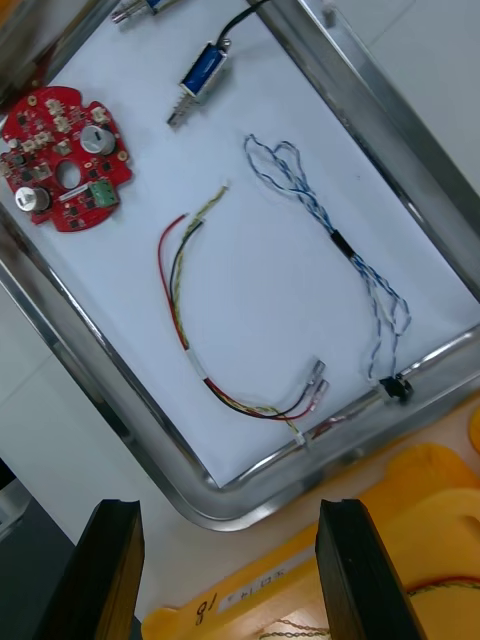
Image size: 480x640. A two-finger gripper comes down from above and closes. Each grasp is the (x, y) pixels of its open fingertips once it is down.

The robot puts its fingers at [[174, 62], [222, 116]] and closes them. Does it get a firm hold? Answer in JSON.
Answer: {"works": true}

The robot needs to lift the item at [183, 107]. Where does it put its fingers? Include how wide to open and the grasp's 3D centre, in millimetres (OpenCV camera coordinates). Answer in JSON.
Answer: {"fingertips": [[177, 71], [220, 108]], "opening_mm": 36, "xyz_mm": [-20, -143, 243]}

